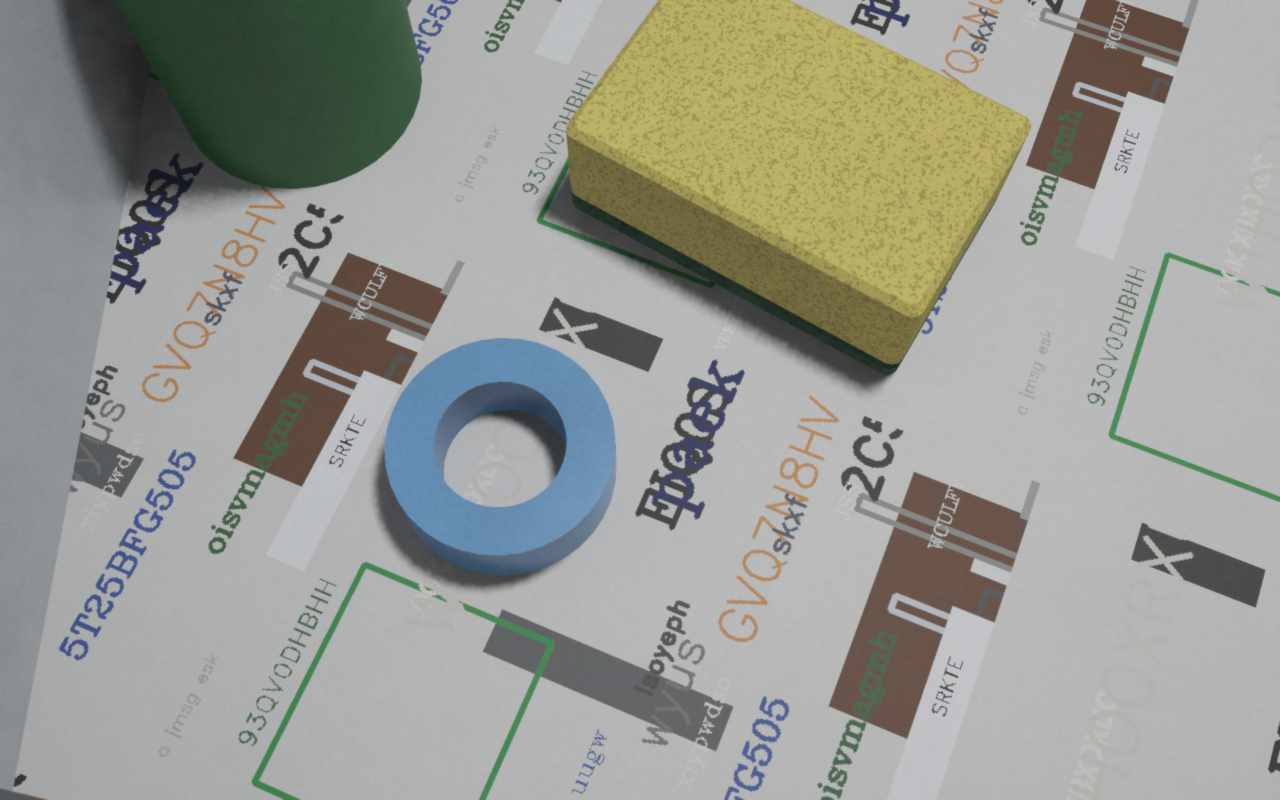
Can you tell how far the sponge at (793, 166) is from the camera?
Approximately 33.5 centimeters.
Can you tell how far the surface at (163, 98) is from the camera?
Approximately 38.7 centimeters.
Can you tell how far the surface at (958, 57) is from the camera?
Approximately 39.3 centimeters.
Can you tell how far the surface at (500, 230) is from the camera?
Approximately 37.2 centimeters.
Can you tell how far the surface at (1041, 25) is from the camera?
Approximately 39.7 centimeters.
